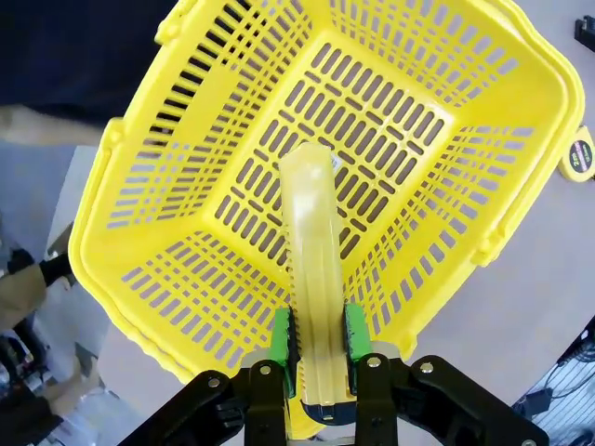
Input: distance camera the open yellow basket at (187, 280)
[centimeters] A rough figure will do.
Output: 32
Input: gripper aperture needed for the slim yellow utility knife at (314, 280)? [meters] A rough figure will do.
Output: 0.02
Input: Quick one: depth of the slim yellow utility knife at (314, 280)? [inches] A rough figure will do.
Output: 5
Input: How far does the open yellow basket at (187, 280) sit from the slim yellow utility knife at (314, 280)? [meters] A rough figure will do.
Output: 0.22
